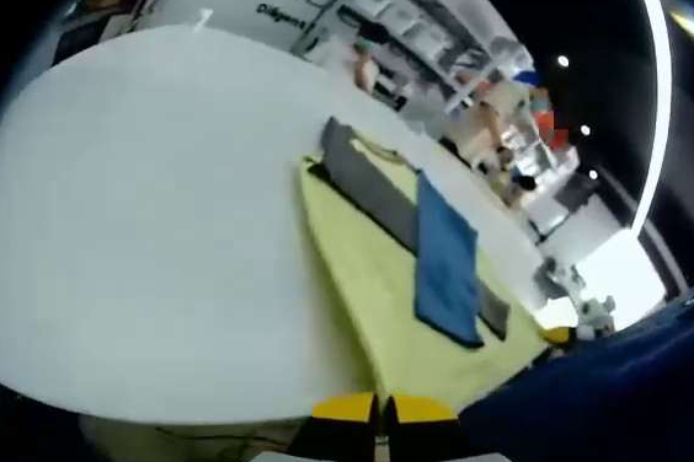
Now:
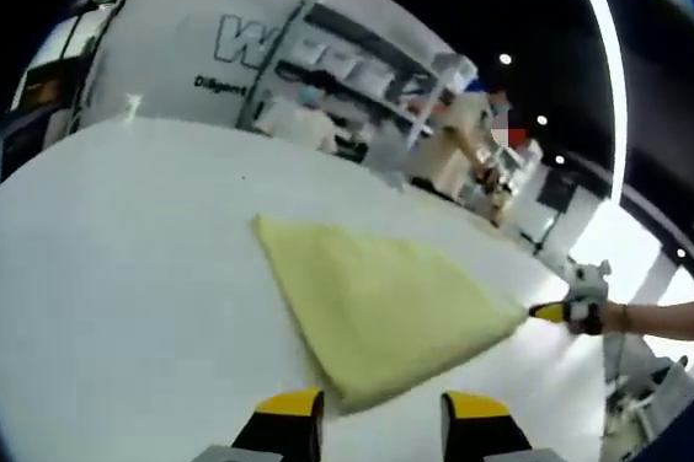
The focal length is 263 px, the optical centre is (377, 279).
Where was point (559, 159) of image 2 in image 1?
[593, 173]
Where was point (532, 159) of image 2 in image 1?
[565, 163]
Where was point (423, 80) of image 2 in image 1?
[477, 56]
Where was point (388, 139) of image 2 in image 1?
[429, 100]
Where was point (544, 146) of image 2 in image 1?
[582, 157]
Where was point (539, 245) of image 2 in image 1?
[543, 237]
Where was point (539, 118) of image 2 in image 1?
[583, 127]
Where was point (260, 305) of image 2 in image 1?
[276, 124]
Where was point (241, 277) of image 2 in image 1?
[270, 113]
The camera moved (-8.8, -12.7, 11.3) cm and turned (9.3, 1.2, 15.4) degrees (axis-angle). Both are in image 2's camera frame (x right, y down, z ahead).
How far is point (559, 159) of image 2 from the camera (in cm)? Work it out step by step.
Match in image 1: (593, 173)
Lens distortion: too large to triangulate
Depth by eye ≈ 397.3 cm
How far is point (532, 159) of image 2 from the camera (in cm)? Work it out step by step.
Match in image 1: (565, 163)
Lens distortion: too large to triangulate
Depth by eye ≈ 399.5 cm
